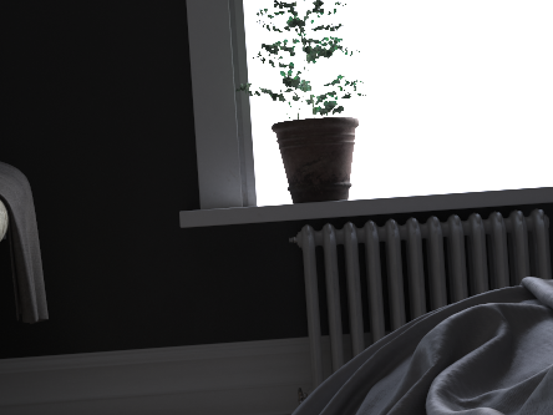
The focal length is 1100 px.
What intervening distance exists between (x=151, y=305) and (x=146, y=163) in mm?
620

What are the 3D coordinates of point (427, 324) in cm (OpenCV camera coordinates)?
(29, 23, 213)

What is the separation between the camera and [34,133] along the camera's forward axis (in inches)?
191

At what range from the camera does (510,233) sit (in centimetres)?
458

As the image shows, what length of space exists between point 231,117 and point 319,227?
62cm

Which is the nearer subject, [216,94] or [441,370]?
[441,370]

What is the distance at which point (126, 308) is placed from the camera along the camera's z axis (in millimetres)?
4851

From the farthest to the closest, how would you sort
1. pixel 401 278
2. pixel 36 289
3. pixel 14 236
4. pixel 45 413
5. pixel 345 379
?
1. pixel 45 413
2. pixel 401 278
3. pixel 36 289
4. pixel 14 236
5. pixel 345 379

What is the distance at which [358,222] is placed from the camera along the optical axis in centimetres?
484

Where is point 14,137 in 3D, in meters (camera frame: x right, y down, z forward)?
(-1.13, -0.30, 4.86)

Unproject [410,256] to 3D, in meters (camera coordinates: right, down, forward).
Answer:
(0.56, 0.20, 4.56)

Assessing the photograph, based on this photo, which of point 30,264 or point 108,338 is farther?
point 108,338

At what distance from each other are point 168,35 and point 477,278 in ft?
5.57

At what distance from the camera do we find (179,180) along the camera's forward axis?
4.85 meters

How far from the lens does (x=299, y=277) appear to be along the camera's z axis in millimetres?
4841

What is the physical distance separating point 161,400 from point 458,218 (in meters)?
1.51

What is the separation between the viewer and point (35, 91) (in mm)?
4856

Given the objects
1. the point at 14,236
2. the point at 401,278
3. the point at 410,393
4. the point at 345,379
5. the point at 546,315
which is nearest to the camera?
the point at 410,393

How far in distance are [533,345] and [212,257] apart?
318 cm

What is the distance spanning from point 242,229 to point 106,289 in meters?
0.64

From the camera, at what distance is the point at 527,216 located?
4.83 m

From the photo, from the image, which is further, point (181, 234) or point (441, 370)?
point (181, 234)

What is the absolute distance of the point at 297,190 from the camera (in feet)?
15.0
